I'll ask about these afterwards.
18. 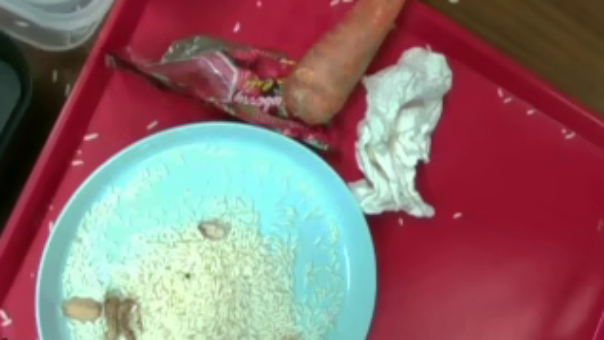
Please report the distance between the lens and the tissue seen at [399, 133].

35.8 cm

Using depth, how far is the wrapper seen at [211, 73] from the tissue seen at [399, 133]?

11.2 cm

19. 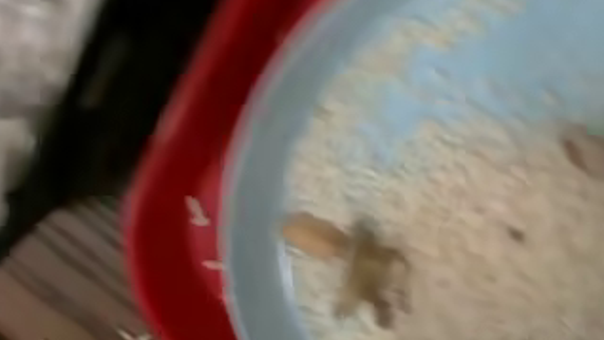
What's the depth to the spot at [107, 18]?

14.9 cm

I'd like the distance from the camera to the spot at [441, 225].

16.4 cm

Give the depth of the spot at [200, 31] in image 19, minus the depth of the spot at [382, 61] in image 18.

-20.5 cm

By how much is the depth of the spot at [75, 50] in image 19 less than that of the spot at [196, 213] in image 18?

19.4 cm

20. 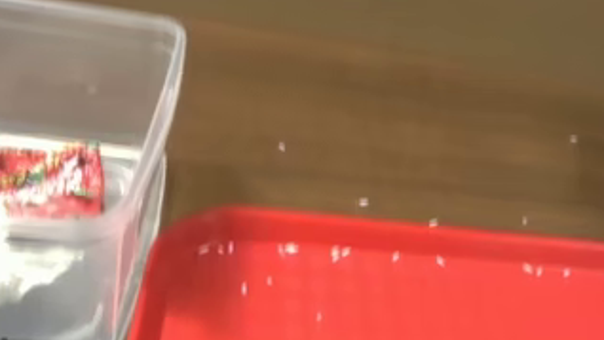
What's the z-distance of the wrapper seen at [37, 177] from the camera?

36.3 cm

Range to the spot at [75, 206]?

35.7 cm

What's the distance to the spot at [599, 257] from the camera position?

40.1 cm

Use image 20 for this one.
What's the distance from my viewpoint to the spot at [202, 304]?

33.2 cm

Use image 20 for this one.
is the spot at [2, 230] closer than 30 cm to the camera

Yes

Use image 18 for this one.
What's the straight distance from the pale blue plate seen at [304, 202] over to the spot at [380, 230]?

5.7 cm

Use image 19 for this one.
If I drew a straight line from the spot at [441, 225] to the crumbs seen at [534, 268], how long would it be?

2.7 cm

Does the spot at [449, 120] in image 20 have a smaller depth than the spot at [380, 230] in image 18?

No

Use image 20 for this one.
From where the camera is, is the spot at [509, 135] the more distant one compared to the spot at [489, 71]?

No

